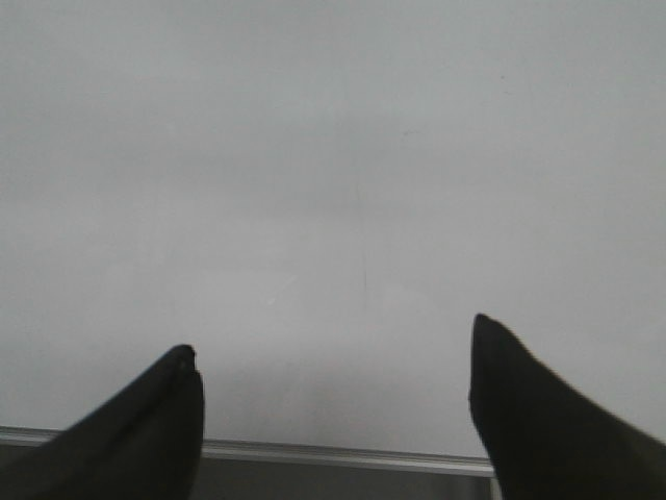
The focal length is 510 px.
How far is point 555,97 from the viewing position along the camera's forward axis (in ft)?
0.88

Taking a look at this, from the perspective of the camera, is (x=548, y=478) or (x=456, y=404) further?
(x=456, y=404)

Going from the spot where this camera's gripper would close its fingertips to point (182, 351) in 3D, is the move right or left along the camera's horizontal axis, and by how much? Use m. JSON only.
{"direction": "left", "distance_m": 0.034}

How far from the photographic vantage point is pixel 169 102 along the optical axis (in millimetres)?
276

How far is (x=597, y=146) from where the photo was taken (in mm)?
277

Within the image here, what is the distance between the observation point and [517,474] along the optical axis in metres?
0.09

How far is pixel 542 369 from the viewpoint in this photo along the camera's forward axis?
96 millimetres

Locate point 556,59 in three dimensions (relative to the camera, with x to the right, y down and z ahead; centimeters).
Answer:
(11.3, -8.9, 25.9)

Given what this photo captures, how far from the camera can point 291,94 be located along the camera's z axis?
0.27 metres

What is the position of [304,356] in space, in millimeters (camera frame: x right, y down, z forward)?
(-17, 81, 351)

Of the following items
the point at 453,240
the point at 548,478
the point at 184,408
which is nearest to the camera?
the point at 548,478

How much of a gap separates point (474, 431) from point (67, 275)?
0.986ft

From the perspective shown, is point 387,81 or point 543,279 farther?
point 543,279

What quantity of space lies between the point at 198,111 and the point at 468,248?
0.17 meters

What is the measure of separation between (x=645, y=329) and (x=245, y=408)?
0.28 meters

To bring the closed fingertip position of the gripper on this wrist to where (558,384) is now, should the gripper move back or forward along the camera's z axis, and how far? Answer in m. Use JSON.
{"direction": "back", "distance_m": 0.027}

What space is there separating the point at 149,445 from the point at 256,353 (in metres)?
0.27

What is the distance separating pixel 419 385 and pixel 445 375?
20mm

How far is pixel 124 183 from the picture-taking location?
299 millimetres

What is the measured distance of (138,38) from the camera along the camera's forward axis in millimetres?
263

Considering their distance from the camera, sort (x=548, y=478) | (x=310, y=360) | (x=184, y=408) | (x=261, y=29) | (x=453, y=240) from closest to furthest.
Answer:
(x=548, y=478) < (x=184, y=408) < (x=261, y=29) < (x=453, y=240) < (x=310, y=360)

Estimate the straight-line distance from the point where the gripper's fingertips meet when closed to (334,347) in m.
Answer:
0.23

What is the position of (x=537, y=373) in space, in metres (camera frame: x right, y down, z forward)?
(0.038, 0.025, 0.094)

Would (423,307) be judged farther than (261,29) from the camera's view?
Yes

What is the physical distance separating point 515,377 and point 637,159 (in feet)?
0.78

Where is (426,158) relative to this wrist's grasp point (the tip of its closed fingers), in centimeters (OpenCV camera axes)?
(5.0, -7.6, 16.7)

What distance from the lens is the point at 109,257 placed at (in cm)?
32.2
